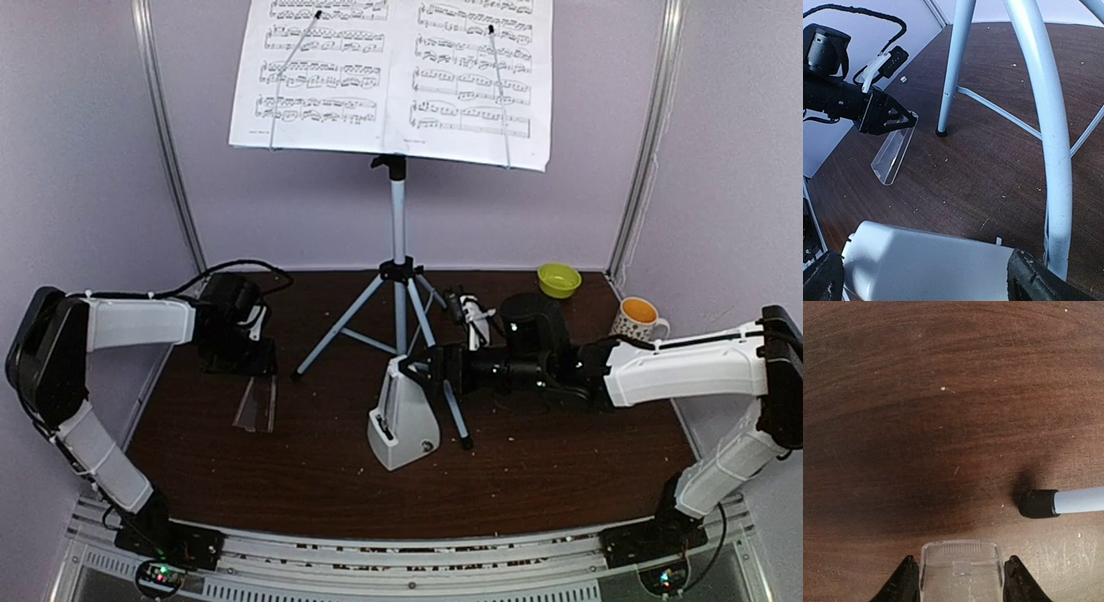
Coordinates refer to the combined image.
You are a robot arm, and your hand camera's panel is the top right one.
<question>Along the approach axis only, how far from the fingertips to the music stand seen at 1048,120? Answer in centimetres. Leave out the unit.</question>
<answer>1.9</answer>
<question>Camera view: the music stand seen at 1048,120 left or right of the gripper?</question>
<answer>right</answer>
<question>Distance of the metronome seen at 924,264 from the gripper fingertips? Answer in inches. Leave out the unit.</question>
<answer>0.2</answer>
